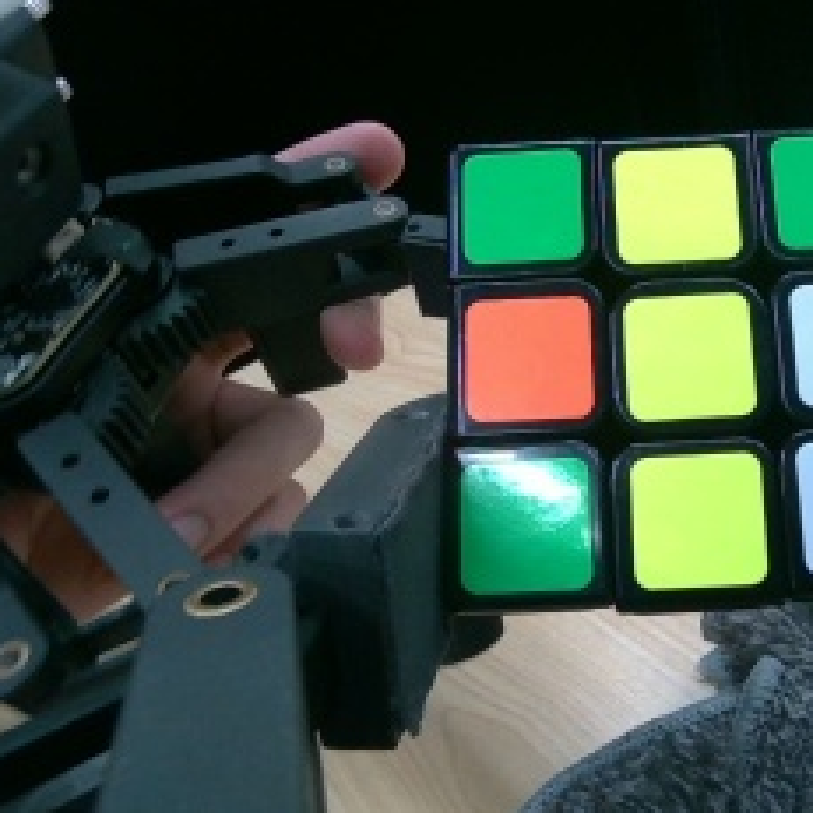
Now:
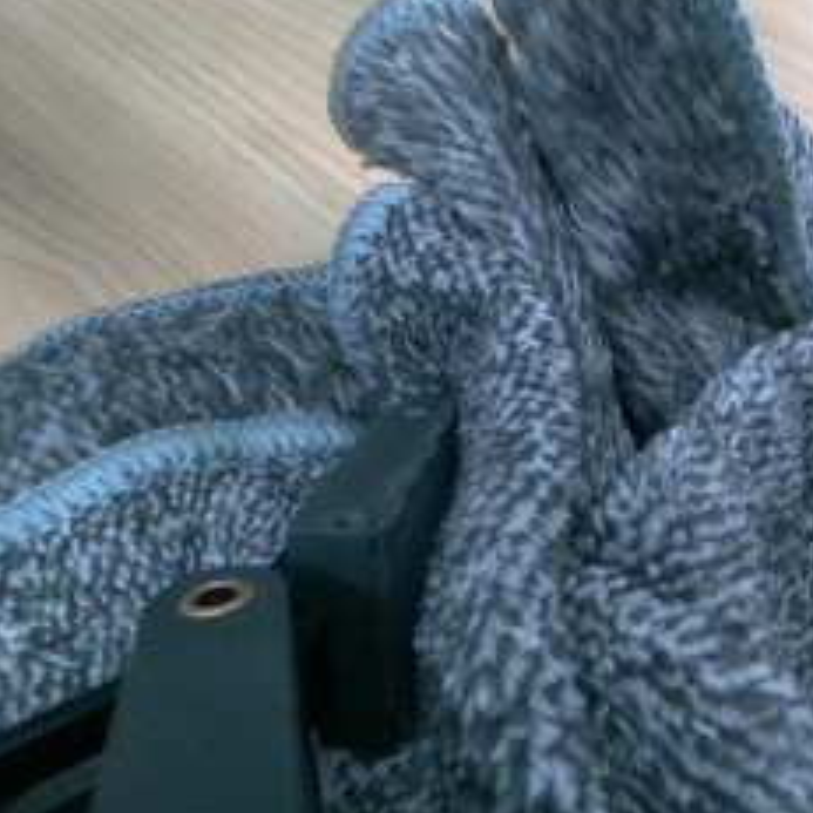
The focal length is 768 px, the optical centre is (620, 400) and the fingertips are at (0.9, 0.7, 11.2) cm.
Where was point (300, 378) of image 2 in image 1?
[691, 798]
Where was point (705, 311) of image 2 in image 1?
out of view
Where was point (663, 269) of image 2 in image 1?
out of view
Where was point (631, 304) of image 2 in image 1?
out of view
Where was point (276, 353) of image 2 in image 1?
[675, 783]
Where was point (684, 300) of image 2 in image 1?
out of view
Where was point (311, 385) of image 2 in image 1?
[698, 801]
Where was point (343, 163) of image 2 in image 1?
[675, 636]
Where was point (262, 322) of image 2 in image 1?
[662, 762]
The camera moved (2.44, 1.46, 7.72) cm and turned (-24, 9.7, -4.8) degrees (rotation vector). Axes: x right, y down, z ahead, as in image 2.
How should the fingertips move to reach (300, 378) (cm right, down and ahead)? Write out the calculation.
Same point in image 1: (691, 798)
Lens distortion: small
With the camera's turn undone = (691, 798) rotated by (24, -9.7, 4.8) degrees = (541, 444)
Disparity in x = 541 - 300 = 241 px
Pixels from centre = 541 - 620 = -79 px
Depth = (focal length · move right - pixels from centre · move ahead) / disparity = (768 · 2.44 - (-79) · 7.72) / 241 = (1873.92 - (-609.88)) / 241 = 2483.8 / 241 = 10.3 cm
Right of the camera = (x - centre x) · depth / focal length = (300 - 620) · 10.3 / 768 = -4.3 cm
Down from the camera = (y - centre y) · depth / focal length = (378 - 400) · 10.3 / 768 = -0.3 cm
From the fingertips = (right, down, depth) - fingertips = (-4.3, -0.3, 10.3) - (0.9, 0.7, 11.2) = (-5.2, -1.0, -0.9) cm
Between the fingers? no
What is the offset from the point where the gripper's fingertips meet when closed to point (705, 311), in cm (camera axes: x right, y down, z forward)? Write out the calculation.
Same point in image 1: out of view, so can't triangulate
Depth by eye ≈ 9.9 cm
Right of the camera = (x - centre x) · depth / focal length = (705 - 620) · 9.9 / 768 = 1.1 cm
Down from the camera = (y - centre y) · depth / focal length = (311 - 400) · 9.9 / 768 = -1.1 cm
From the fingertips = (right, down, depth) - fingertips = (1.1, -1.1, 9.9) - (0.9, 0.7, 11.2) = (0.2, -1.8, -1.3) cm
Between the fingers? no
